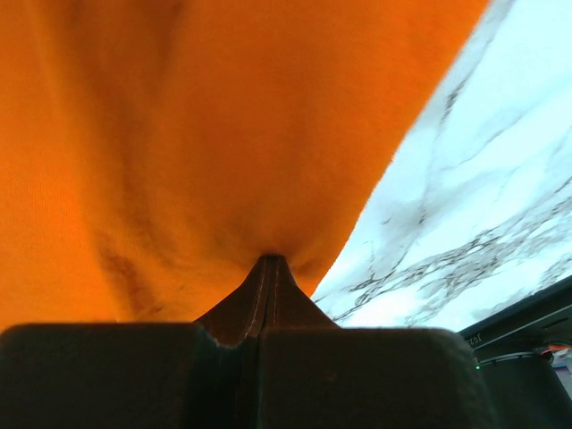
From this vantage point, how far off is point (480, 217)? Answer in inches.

5.6 in

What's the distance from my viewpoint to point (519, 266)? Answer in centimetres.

17.5 cm

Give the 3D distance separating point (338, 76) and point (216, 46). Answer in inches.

1.2 in

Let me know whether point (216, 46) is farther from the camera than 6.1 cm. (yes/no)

yes

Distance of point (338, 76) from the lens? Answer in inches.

3.6 in

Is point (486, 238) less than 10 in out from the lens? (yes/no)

yes

